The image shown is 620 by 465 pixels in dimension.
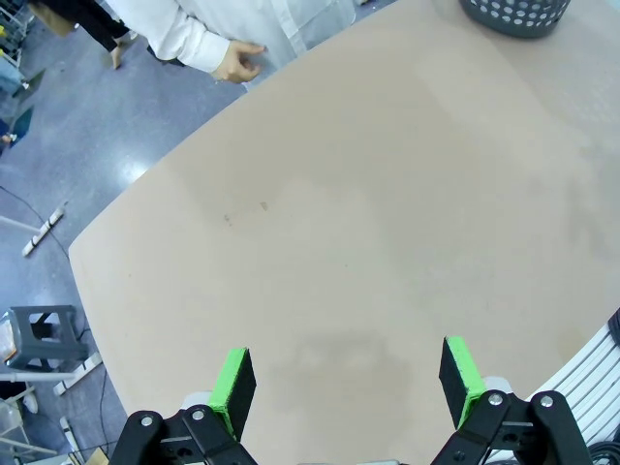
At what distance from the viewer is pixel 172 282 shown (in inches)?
18.90

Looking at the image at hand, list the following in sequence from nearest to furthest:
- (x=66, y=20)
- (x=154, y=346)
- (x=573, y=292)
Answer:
(x=573, y=292) → (x=154, y=346) → (x=66, y=20)

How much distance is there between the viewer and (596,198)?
0.360 metres

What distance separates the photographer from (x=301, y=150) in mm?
474

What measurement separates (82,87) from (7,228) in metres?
1.174

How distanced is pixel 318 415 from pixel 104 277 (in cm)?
40.5

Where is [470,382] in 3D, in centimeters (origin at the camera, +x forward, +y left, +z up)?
(9.7, -5.1, -4.6)

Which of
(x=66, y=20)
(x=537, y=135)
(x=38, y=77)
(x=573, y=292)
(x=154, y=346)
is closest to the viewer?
(x=573, y=292)

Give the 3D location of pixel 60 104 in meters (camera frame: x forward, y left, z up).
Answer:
(1.988, 1.835, 0.981)

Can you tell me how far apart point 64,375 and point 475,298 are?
1.927 m

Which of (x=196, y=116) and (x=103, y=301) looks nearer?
(x=103, y=301)

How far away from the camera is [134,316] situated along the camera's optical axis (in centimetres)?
48.6

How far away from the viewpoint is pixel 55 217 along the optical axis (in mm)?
1696

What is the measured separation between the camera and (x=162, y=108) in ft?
5.519

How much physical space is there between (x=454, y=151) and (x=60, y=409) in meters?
2.288

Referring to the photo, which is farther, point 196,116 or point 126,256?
point 196,116

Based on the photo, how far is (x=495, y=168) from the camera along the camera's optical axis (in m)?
0.405

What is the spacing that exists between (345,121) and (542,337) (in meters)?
0.385

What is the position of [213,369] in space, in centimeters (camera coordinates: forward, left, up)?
(43.9, 12.9, -17.9)

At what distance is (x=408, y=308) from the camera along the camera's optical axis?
0.398 meters

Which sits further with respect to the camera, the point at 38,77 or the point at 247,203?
the point at 38,77

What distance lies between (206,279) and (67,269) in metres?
1.673

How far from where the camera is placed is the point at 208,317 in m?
0.456
